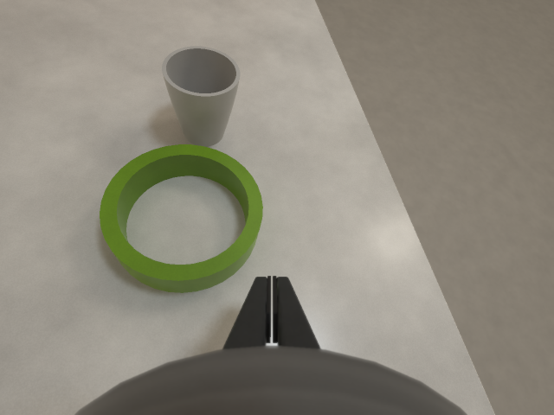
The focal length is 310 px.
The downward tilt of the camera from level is 58 degrees.
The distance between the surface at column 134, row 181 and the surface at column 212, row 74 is 9.6 cm.
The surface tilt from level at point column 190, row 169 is 90 degrees.
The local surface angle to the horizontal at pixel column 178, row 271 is 0 degrees.
